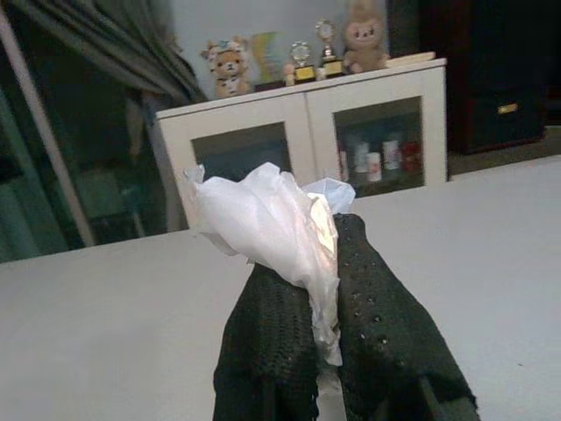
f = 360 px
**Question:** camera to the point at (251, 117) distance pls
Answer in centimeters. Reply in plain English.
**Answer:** Looking through the camera, the point at (251, 117) is about 85.6 centimeters away.

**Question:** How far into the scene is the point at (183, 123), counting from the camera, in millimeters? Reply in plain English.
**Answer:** The point at (183, 123) lies at roughly 843 millimeters from the camera.

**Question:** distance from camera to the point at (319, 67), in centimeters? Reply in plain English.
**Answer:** The point at (319, 67) is at a depth of 108.5 centimeters.

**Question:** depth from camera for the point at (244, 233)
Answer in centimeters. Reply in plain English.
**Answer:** Relative to the camera, the point at (244, 233) sits at a depth of 6.9 centimeters.

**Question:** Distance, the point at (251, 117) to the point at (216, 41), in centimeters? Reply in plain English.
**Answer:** distance from the point at (251, 117) to the point at (216, 41) is roughly 37.2 centimeters

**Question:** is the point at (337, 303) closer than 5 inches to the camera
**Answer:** yes

